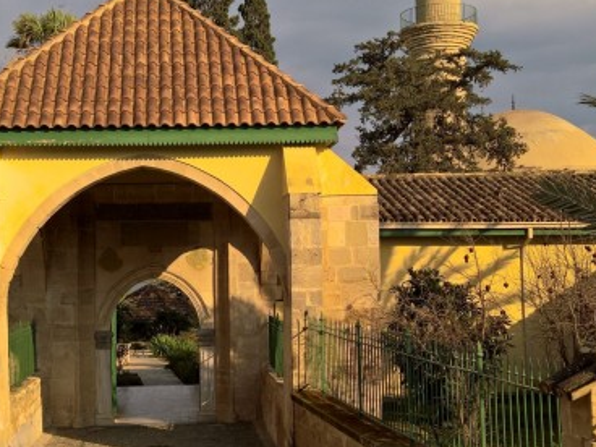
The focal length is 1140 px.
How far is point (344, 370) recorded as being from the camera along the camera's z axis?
1203 centimetres

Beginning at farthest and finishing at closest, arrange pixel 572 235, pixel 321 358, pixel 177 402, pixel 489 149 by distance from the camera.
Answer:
pixel 489 149 > pixel 177 402 > pixel 572 235 > pixel 321 358

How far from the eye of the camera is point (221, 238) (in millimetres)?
19043

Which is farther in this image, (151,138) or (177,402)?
(177,402)

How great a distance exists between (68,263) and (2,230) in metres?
4.60

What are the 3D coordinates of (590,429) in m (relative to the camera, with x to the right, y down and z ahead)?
(1.53, 1.08, 6.13)

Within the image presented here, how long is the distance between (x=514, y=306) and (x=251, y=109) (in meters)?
6.37

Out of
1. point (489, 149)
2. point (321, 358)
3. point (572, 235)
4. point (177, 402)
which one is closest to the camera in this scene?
point (321, 358)

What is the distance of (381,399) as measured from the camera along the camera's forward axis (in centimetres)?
1045

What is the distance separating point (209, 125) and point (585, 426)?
8.66m

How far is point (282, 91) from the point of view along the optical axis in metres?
14.9

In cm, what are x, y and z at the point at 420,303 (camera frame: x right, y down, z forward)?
(159, 105, 1510)

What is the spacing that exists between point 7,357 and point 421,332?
525 centimetres

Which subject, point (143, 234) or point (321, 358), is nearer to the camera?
point (321, 358)

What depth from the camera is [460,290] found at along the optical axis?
50.3ft

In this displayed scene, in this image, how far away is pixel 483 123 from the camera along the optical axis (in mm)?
33333

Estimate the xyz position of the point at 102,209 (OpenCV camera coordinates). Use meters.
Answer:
(-3.26, -0.23, 18.97)

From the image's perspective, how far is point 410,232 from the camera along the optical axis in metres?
18.2

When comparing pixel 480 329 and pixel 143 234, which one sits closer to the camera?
pixel 480 329

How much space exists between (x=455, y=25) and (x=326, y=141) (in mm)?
23039

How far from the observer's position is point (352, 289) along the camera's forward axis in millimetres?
14396

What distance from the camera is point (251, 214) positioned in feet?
47.5

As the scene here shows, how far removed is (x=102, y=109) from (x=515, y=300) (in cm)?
777
